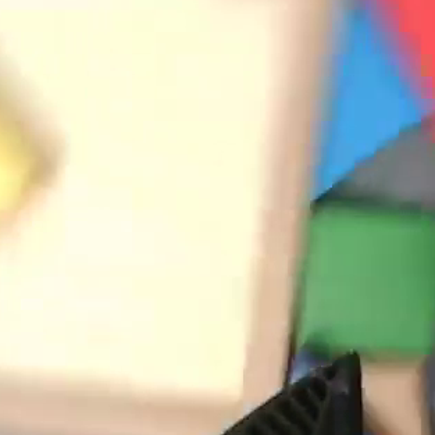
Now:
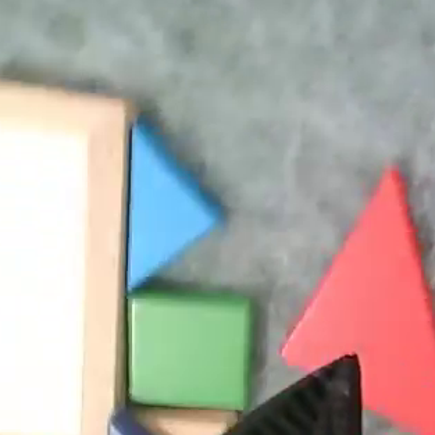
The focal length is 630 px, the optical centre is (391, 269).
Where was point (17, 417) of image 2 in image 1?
[169, 369]
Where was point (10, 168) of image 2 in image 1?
[167, 67]
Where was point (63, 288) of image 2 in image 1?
[225, 211]
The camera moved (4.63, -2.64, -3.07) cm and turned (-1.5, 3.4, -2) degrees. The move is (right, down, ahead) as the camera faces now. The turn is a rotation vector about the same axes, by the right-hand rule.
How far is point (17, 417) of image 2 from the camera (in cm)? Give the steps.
In image 1: (169, 369)
Lens distortion: small
With the camera's turn undone = (169, 369) rotated by (1.5, -3.4, 2) degrees = (124, 346)
Shift in x = 124 − 17 = 107 px
Pixels from centre = 124 − 391 = -267 px
Depth = (focal length × move right − pixels from centre × move ahead) ÷ shift = (630 × 4.63 − (-267) × (-3.07)) ÷ 107 = (2916.9 − 819.69) ÷ 107 = 2097.21 ÷ 107 = 19.6 cm
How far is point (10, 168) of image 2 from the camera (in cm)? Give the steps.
In image 1: (167, 67)
Lens distortion: small
With the camera's turn undone = (167, 67) rotated by (1.5, -3.4, 2) degrees = (129, 35)
Shift in y = 35 − 168 = -133 px
Pixels from centre = 35 − 269 = -234 px
Depth = (focal length × move down − pixels from centre × move ahead) ÷ shift = (630 × (-2.64) − (-234) × (-3.07)) ÷ (-133) = (-1663.2 − 718.38) ÷ (-133) = -2381.58 ÷ (-133) = 17.9 cm
